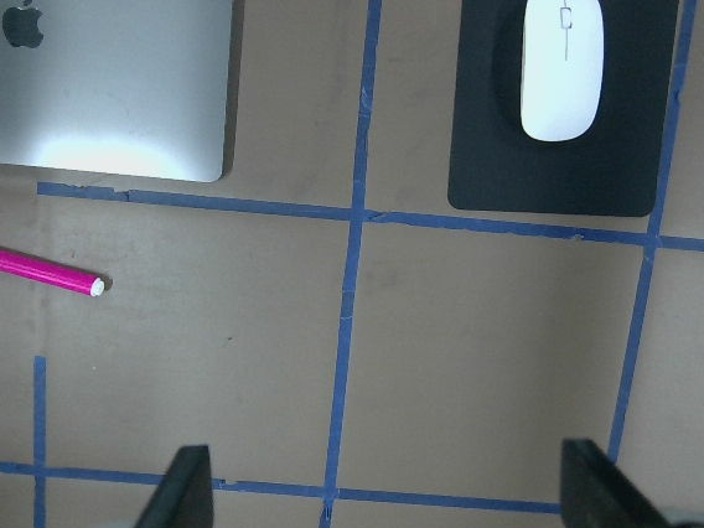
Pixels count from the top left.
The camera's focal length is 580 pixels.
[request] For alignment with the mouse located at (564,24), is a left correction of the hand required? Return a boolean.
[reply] False
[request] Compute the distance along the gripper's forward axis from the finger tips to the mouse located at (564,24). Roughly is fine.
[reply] 0.28 metres
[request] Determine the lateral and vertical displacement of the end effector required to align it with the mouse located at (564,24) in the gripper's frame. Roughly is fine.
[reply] Right 0.15 metres; up 0.19 metres
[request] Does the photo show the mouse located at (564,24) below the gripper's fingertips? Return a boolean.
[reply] False
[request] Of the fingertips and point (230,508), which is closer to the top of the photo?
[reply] The fingertips
